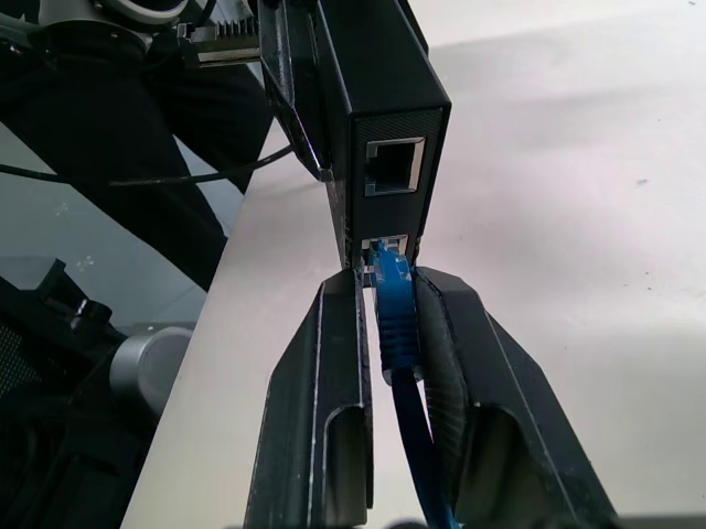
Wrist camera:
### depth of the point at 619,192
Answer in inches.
That's 8.4 in.

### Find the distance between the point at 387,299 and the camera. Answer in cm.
The camera is 8.9 cm from the point at 387,299.

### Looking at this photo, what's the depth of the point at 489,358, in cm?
6.6 cm, roughly.

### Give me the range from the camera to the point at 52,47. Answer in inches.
Looks like 9.0 in.

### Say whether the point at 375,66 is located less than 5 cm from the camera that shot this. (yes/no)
no

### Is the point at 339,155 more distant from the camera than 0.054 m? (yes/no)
yes

